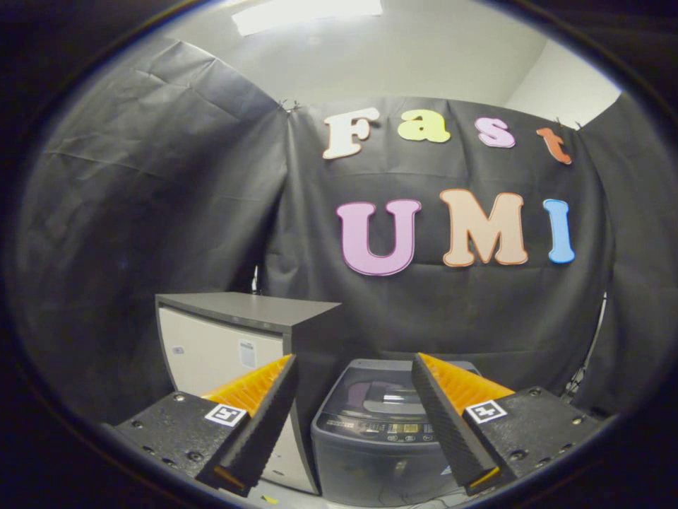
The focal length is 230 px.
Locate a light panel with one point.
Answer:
(305, 14)

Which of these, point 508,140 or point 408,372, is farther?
point 508,140

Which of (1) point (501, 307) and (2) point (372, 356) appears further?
(2) point (372, 356)

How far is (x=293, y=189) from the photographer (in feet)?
3.03

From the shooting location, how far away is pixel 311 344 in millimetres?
396

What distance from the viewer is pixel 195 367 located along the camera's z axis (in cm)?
39.4

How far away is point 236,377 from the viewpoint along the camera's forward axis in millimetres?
357

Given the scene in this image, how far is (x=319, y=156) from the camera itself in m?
0.93

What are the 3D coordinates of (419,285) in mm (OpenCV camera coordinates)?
(272, 122, 747)

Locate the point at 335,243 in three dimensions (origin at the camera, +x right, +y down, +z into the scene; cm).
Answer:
(-1.3, -4.8, 87.7)

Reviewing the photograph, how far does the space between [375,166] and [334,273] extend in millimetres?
504

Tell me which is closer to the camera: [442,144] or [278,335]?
[278,335]

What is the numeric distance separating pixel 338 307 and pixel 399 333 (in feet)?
1.08

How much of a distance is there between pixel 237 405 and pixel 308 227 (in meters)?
0.86

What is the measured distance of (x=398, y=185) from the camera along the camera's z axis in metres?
0.80

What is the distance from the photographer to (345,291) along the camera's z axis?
84.8 cm

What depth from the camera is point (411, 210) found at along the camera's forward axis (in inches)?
30.23

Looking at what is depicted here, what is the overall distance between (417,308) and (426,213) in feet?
1.26
